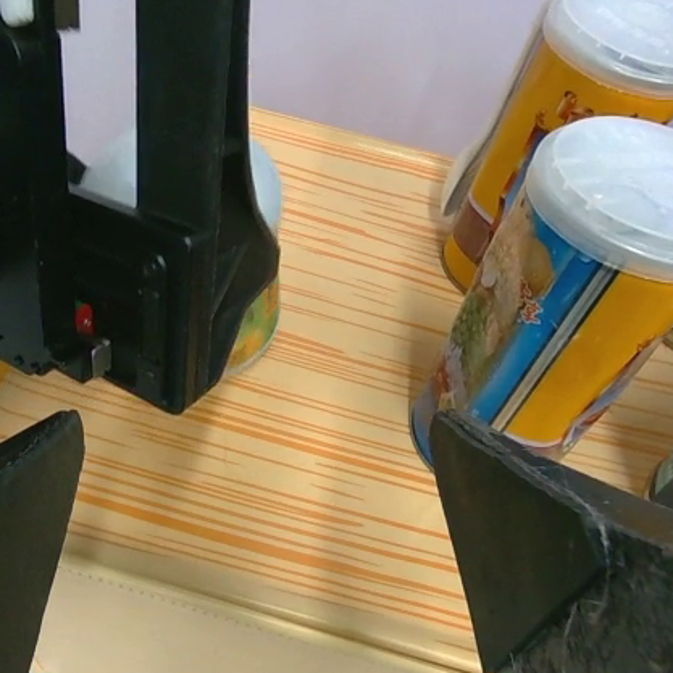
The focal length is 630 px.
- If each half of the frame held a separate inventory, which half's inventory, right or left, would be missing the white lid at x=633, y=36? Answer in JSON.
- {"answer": "left"}
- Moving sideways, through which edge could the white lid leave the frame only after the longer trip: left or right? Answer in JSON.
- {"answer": "left"}
